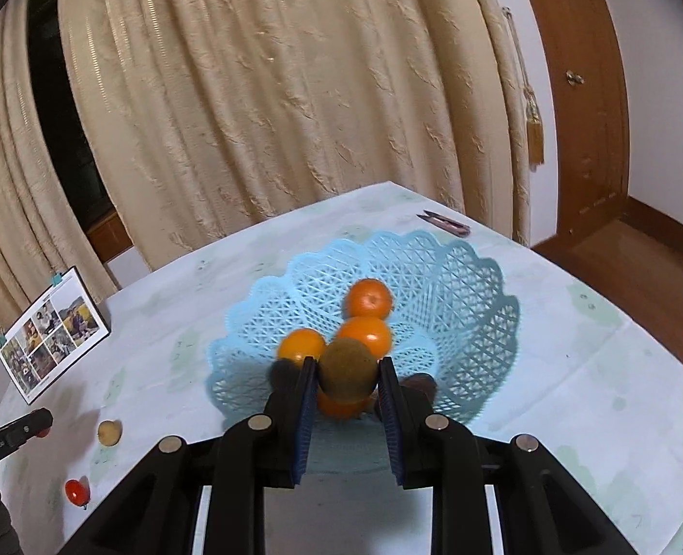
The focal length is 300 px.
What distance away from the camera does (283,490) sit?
0.493 feet

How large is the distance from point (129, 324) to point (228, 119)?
45.4 cm

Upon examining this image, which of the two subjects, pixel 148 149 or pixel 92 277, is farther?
pixel 92 277

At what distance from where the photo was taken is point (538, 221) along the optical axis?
1147mm

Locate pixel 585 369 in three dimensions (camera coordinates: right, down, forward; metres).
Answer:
(0.171, 0.062, 0.149)

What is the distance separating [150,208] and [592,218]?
210.5 centimetres

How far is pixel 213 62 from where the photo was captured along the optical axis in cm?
46.9

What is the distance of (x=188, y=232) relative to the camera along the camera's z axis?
0.701 meters

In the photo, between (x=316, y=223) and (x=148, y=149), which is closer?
(x=316, y=223)

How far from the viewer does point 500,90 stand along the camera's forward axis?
65.3cm

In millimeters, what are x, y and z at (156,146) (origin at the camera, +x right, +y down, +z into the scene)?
(-438, -315, 557)

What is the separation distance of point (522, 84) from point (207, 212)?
1161 mm

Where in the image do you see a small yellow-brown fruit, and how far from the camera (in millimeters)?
[109,431], 200 millimeters

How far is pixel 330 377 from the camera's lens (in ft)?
0.365

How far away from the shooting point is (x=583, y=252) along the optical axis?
1.263 metres

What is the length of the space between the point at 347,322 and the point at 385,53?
716 mm

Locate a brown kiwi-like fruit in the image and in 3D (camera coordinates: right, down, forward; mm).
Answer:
[347, 373], at (2, 37, 110)

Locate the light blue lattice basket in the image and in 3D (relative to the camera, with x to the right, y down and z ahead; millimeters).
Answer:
[465,303], at (93, 19, 209)

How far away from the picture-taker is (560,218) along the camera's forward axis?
1.191 metres

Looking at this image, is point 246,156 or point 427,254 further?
point 246,156
